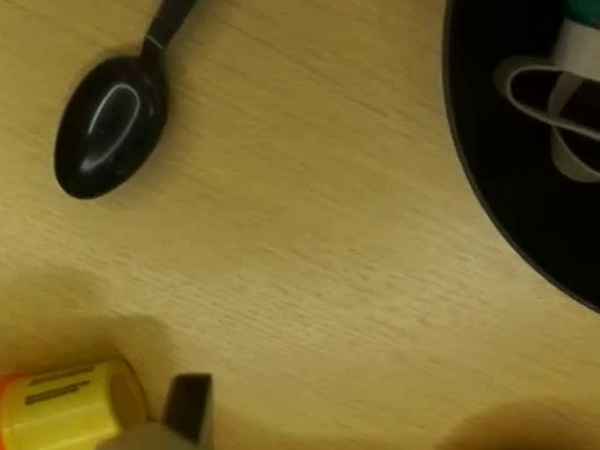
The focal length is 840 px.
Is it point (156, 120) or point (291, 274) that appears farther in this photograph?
point (291, 274)

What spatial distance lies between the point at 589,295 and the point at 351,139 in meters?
0.103

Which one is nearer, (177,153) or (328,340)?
(177,153)

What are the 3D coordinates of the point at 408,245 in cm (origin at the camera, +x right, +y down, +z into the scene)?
(4.0, 0.8, 31.8)

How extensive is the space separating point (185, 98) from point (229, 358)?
0.114m

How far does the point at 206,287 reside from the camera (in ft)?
1.127

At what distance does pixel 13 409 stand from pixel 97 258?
7.2 cm

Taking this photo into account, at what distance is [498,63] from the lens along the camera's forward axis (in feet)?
0.809

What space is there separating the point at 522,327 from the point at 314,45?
0.434 ft

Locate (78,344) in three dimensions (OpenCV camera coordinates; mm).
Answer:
(-98, 53, 370)

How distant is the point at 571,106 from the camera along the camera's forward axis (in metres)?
0.272

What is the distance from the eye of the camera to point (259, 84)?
302 millimetres

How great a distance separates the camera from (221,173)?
1.048 ft

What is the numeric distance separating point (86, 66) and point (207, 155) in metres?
0.054

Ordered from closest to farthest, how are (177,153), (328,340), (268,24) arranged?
1. (268,24)
2. (177,153)
3. (328,340)

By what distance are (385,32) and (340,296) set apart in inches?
4.10

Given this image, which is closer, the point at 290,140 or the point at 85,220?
the point at 290,140

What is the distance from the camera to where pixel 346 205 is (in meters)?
0.316

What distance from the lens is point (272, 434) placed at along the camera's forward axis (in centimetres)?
37.1

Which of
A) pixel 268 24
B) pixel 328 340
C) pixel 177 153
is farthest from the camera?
pixel 328 340

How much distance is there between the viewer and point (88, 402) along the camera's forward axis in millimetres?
339

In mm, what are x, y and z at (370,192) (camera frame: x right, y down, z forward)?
(26, -11, 312)

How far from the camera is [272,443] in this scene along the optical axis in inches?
14.72
